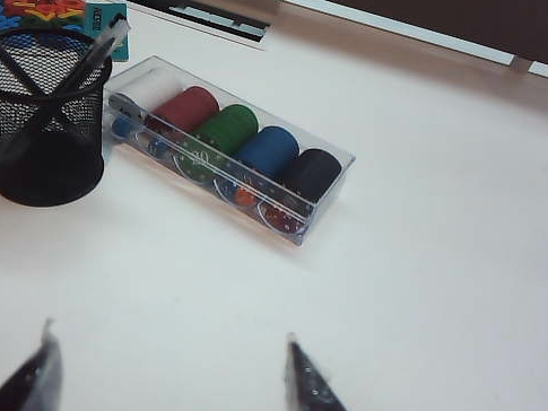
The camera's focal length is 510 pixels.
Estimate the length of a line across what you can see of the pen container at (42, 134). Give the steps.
Real span ≈ 12.5 cm
Edges: (34, 204), (39, 29)
Apparent span = sqrt((39 - 34)^2 + (204 - 29)^2) = 175 px
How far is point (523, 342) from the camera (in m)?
0.34
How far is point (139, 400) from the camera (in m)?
0.28
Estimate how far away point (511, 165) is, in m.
0.50
